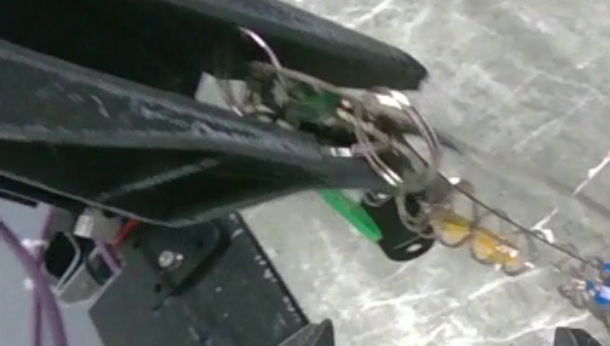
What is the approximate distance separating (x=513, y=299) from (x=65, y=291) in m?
0.328

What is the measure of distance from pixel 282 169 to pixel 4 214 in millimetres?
503

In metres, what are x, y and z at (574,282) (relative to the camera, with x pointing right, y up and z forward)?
(0.128, -0.052, 0.342)

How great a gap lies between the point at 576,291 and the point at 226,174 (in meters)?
0.207

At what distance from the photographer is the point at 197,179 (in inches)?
8.39

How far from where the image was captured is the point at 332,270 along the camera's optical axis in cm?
43.5

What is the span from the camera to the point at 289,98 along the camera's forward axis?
0.593 feet

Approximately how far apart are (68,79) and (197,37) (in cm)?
3.1

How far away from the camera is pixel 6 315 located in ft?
1.964

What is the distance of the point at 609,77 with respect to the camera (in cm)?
36.8

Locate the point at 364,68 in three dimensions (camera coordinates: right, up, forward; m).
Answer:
(0.014, 0.024, 0.180)

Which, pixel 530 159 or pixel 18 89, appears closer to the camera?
pixel 18 89

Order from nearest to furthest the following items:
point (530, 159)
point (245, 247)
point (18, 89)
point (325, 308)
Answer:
point (18, 89) < point (530, 159) < point (325, 308) < point (245, 247)

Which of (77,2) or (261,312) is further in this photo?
(261,312)

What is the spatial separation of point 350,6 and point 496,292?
219 millimetres

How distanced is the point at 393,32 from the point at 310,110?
299 mm

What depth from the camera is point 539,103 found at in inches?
15.24

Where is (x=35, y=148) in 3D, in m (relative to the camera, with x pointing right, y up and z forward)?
(-0.063, 0.005, 0.201)

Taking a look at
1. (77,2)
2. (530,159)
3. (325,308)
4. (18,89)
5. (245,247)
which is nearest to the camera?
(18,89)

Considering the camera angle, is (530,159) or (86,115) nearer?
(86,115)

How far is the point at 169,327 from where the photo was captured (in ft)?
1.610

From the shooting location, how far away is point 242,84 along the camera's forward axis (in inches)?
7.46

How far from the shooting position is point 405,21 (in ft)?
1.518
